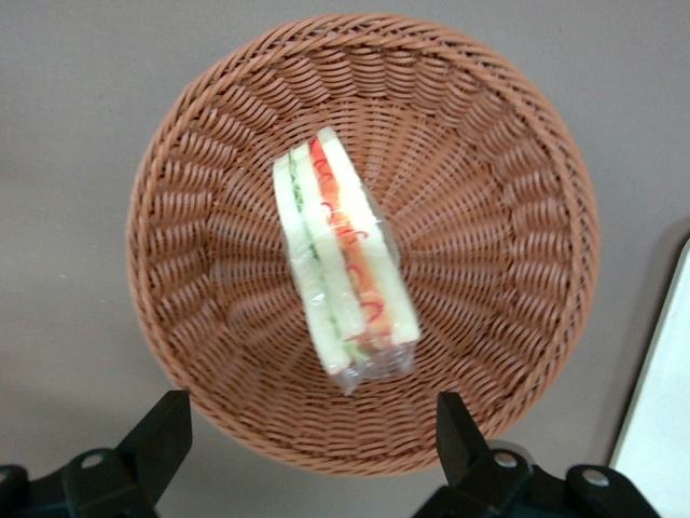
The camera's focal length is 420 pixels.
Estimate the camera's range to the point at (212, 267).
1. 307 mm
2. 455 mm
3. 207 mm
1
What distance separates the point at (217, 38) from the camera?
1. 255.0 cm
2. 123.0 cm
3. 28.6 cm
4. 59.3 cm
3
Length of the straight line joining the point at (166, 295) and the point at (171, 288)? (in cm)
0.6 cm
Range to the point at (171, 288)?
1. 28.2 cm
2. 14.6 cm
1
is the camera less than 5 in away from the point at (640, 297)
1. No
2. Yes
1
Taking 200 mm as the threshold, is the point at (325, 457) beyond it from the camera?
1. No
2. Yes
2
